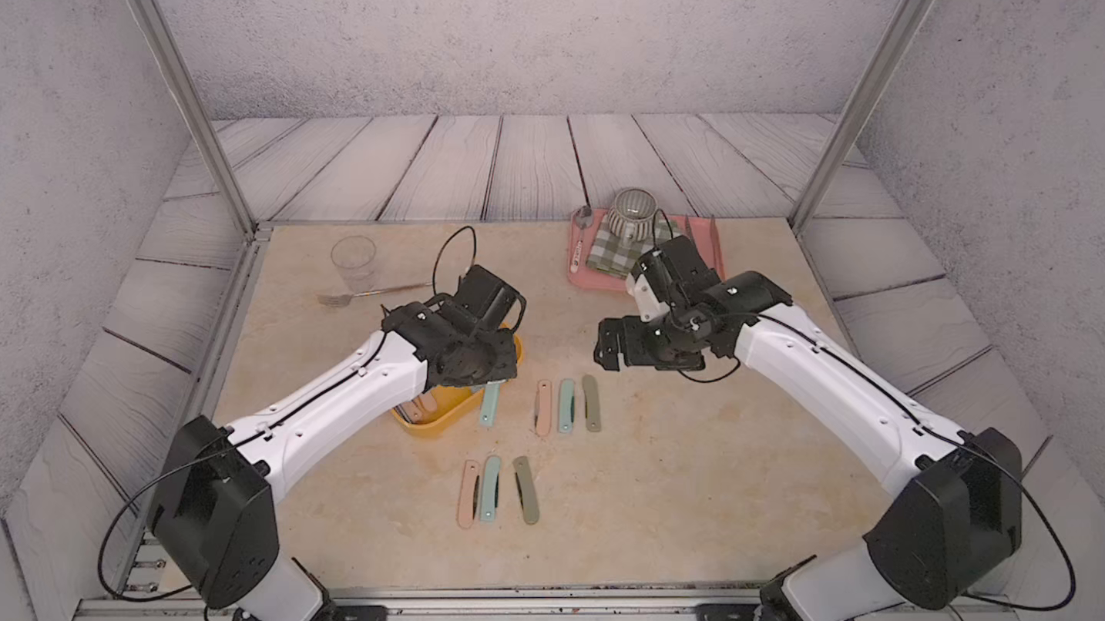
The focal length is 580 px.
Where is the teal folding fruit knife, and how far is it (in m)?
(492, 465), 0.890 m
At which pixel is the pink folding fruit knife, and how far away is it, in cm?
(542, 413), 95.1 cm
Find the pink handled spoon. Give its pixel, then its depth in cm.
(583, 215), 123.1 cm
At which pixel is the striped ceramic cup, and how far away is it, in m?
(633, 212), 1.221 m
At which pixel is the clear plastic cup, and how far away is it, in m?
(355, 255), 1.125 m
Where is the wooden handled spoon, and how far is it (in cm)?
(339, 300), 109.9 cm
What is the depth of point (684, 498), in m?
0.867
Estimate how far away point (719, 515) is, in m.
0.850
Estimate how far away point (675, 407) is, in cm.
96.4
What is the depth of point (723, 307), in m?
0.571
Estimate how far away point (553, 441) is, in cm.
92.5
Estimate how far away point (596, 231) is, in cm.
120.6
